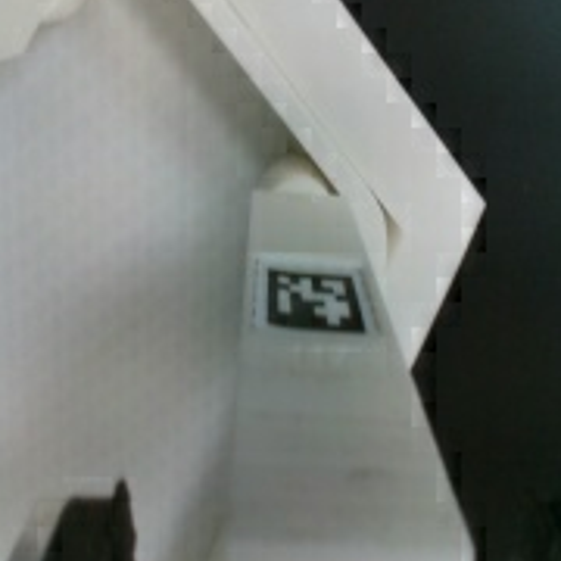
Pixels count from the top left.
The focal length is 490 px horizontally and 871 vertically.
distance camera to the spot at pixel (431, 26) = 18 cm
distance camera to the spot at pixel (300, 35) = 15 cm
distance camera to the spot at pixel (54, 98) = 18 cm
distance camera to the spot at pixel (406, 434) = 8 cm
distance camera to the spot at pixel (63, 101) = 18 cm
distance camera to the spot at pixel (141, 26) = 18 cm
